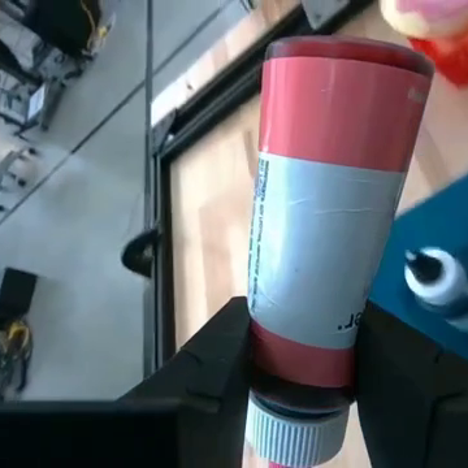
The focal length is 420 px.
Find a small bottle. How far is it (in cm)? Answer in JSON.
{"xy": [447, 287], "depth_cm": 21.4}
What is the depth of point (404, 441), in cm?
7.0
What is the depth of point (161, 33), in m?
3.004
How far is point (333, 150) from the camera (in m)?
0.074
